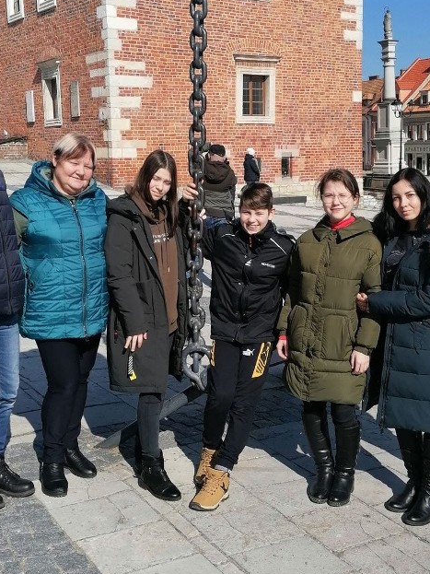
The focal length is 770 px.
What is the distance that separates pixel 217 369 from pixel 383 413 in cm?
93

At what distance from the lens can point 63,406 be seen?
14.4ft

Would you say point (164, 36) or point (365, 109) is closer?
point (164, 36)

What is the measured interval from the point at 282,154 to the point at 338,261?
62.2 feet

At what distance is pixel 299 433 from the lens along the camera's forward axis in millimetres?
5339

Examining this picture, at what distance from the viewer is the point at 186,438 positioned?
5.32 metres

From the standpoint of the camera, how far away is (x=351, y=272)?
3.94 metres

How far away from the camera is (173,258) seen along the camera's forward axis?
4.40 m

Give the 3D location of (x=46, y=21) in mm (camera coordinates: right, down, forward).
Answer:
(-4850, -7648, 21984)

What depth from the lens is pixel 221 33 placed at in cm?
2071

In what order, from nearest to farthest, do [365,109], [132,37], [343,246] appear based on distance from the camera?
[343,246], [132,37], [365,109]

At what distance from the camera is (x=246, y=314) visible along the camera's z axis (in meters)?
4.19

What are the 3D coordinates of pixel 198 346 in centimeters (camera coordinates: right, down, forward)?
(-10, 35, 461)

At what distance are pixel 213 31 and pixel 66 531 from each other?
18.6 metres

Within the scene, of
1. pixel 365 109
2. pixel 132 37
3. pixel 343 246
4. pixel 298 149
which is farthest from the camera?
pixel 365 109

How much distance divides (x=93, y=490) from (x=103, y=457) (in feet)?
1.68

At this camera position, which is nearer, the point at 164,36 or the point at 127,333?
the point at 127,333

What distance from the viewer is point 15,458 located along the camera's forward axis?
4902 millimetres

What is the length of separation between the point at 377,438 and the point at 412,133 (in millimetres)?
68487

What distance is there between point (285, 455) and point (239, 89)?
1761cm

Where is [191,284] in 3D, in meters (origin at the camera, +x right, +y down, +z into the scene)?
(-0.13, -0.02, 4.52)

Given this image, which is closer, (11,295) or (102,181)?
(11,295)

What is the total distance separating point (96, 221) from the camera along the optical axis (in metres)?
4.24
